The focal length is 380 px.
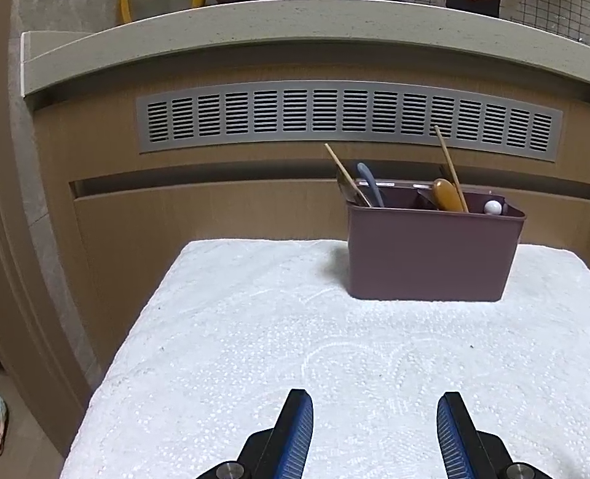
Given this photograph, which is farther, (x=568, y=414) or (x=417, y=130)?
(x=417, y=130)

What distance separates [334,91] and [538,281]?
0.360 m

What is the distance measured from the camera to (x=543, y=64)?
1.252 ft

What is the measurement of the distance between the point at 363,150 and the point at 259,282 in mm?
215

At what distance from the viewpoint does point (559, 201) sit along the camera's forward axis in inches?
18.73

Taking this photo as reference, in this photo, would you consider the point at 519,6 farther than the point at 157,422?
Yes

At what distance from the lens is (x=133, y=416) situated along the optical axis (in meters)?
0.263

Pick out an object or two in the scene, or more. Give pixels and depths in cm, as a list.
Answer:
- purple caddy (433, 255): 36.7 cm
- blue spoon (371, 182): 39.0 cm
- wooden spoon (448, 196): 37.2 cm
- long grey vent (349, 116): 46.8 cm
- ledge (310, 31): 40.7 cm
- white towel (383, 341): 33.4 cm

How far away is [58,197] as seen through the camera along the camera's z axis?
1.768 feet

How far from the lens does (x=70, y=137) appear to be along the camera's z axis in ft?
1.646

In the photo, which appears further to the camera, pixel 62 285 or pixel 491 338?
pixel 62 285

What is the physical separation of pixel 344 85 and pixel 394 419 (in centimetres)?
38.7

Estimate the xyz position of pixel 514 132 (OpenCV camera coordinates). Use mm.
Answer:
(291, -161, 447)

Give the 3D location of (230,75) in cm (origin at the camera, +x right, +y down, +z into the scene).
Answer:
(-9.1, -21.5, 45.8)

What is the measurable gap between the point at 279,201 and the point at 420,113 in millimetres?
222

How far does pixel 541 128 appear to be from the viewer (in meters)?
0.439

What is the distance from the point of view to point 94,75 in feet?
1.525

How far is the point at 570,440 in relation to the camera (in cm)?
20.1
